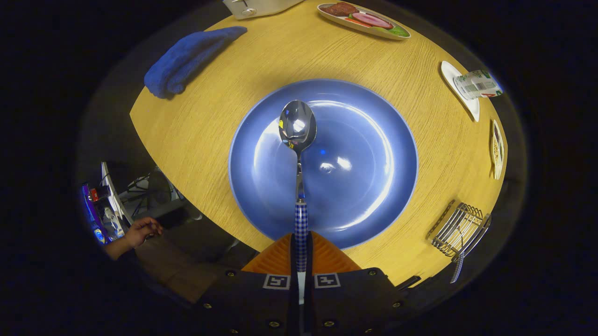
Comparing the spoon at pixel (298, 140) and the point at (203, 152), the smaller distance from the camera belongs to the spoon at pixel (298, 140).
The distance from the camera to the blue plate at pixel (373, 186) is 163 mm.
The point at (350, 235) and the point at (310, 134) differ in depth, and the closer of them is the point at (310, 134).
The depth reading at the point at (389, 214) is 154 mm.
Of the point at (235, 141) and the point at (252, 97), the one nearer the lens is the point at (235, 141).
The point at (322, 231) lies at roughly 170 mm from the camera.
